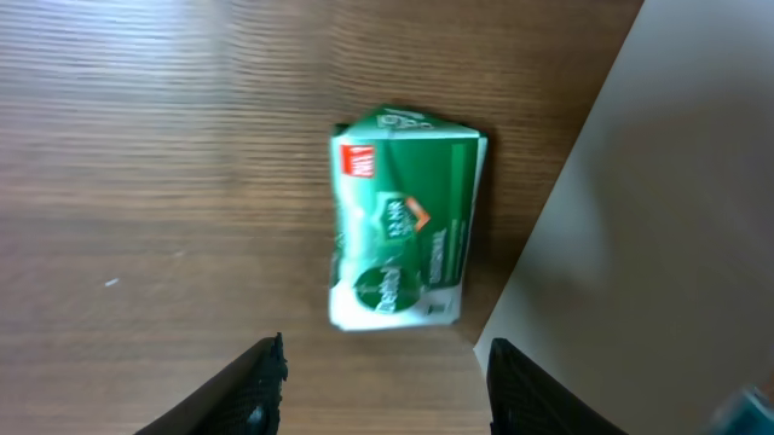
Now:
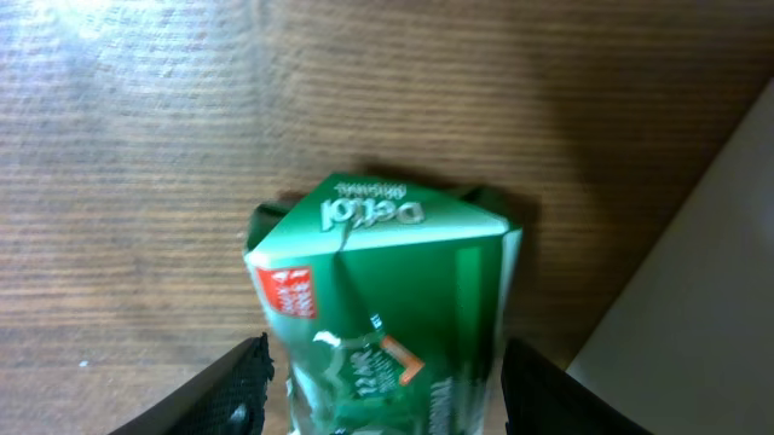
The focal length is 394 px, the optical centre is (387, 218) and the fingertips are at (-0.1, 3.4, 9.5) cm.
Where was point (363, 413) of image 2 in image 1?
[391, 251]
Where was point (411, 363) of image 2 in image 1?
[423, 216]
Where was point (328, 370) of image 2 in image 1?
[373, 216]
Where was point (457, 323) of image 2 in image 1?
[450, 192]
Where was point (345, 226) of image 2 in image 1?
[391, 127]
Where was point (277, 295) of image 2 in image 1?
[351, 162]
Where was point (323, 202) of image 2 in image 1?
[377, 115]
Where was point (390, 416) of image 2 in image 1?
[406, 255]
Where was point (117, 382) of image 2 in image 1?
[202, 269]
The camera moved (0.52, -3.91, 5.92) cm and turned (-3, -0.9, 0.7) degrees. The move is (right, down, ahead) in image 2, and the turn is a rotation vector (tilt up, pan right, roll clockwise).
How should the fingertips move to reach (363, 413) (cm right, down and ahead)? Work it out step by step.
In image 1: (391, 251)
Lens distortion: small
Without the rotation = (391, 251) rotated by (3, 0.9, -0.7) degrees = (397, 230)
Shift in y = 230 - 413 = -183 px
Pixels from centre = 230 - 218 = 12 px
Depth = (focal length × move down - pixels from centre × move ahead) / shift = (394 × (-3.91) - 12 × 5.92) / (-183) = (-1540.54 - 71.04) / (-183) = -1611.58 / (-183) = 8.8 cm
Right of the camera = (x - centre x) × depth / focal length = (363 - 387) × 8.8 / 394 = -0.5 cm
Down from the camera = (y - centre y) × depth / focal length = (413 - 218) × 8.8 / 394 = 4.4 cm
From the fingertips = (right, down, depth) - fingertips = (-0.5, 4.4, 8.8) - (-0.1, 3.4, 9.5) = (-0.4, 1.0, -0.7) cm
Would the fingertips close on that exact spot? yes
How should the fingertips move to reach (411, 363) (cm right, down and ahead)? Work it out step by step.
In image 1: (423, 216)
Lens distortion: small
Without the rotation = (423, 216) rotated by (3, 0.9, -0.7) degrees = (429, 195)
Shift in y = 195 - 363 = -168 px
Pixels from centre = 195 - 218 = -23 px
Depth = (focal length × move down - pixels from centre × move ahead) / shift = (394 × (-3.91) - (-23) × 5.92) / (-168) = (-1540.54 - (-136.16)) / (-168) = -1404.38 / (-168) = 8.4 cm
Right of the camera = (x - centre x) × depth / focal length = (411 - 387) × 8.4 / 394 = 0.5 cm
Down from the camera = (y - centre y) × depth / focal length = (363 - 218) × 8.4 / 394 = 3.1 cm
From the fingertips = (right, down, depth) - fingertips = (0.5, 3.1, 8.4) - (-0.1, 3.4, 9.5) = (0.6, -0.3, -1.1) cm
Would the fingertips close on that exact spot? yes
